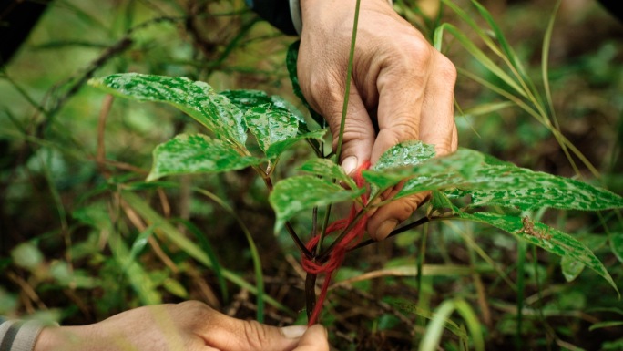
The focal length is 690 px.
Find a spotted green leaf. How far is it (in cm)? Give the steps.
Location: (545, 240)
Opposite edges: (463, 212), (617, 289)
Size in pixels = √((617 − 463)² + (289 − 212)²) = 172 px
Physical size ≈ 10.6 cm
Distance from the camera = focal length × physical size / size in pixels = 690 × 10.6 / 172 = 42.5 cm
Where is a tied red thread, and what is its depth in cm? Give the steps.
Location: (338, 247)
Opposite edges: (309, 324), (369, 161)
Size in pixels = √((369 − 309)² + (324 − 161)²) = 174 px
Physical size ≈ 11.3 cm
Distance from the camera = focal length × physical size / size in pixels = 690 × 11.3 / 174 = 44.8 cm
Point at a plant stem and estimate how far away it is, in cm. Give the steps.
Location: (399, 231)
Opposite edges: (348, 250), (448, 217)
Size in pixels = √((448 − 348)² + (250 − 217)²) = 105 px
Physical size ≈ 6.8 cm
Distance from the camera = focal length × physical size / size in pixels = 690 × 6.8 / 105 = 44.7 cm
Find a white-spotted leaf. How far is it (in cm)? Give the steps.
Location: (197, 157)
Opposite edges: (154, 158), (264, 160)
Size in pixels = √((264 − 154)² + (160 − 158)²) = 110 px
Physical size ≈ 5.9 cm
Distance from the camera = focal length × physical size / size in pixels = 690 × 5.9 / 110 = 37.0 cm
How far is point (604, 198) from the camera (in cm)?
40.4
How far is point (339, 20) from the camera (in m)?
0.561
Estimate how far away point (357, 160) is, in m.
0.498
